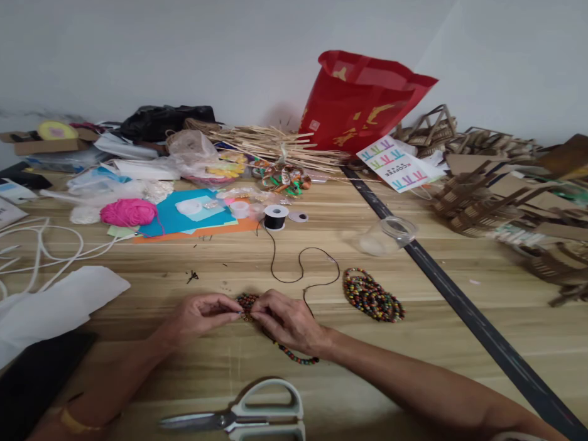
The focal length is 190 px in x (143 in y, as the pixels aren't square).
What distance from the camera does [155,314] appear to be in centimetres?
29.2

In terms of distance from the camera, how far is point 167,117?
1.979 feet

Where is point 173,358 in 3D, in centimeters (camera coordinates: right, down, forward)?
(-17.2, 26.1, 24.9)

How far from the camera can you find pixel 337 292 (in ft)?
1.295

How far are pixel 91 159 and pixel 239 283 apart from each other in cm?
69.7

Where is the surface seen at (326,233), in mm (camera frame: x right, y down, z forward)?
(82, 46, 531)

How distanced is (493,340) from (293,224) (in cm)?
46.0

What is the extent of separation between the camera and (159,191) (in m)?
0.520

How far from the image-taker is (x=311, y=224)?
551 millimetres

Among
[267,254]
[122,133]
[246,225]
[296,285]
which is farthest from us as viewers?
[122,133]

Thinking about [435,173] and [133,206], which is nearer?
[133,206]

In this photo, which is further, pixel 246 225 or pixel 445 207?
pixel 445 207

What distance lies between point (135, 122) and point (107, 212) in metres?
0.389

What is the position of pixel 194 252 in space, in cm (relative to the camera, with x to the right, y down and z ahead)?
(-22.1, 9.5, 40.4)

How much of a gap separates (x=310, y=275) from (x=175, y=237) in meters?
0.328

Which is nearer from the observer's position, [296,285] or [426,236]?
[296,285]

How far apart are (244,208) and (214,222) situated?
9.3 centimetres

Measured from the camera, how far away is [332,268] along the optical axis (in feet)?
1.435

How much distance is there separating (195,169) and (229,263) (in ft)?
1.319

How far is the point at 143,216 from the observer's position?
41.9 cm

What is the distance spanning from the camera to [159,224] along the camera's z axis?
0.444m

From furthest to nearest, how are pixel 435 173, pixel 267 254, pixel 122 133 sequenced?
1. pixel 435 173
2. pixel 122 133
3. pixel 267 254

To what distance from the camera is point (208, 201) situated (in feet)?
1.775
